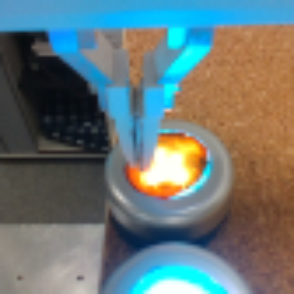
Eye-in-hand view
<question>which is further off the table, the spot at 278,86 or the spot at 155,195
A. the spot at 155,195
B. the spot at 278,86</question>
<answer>A. the spot at 155,195</answer>
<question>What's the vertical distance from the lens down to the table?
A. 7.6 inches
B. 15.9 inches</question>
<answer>A. 7.6 inches</answer>
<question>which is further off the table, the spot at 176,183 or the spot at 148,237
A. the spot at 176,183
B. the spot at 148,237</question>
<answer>A. the spot at 176,183</answer>
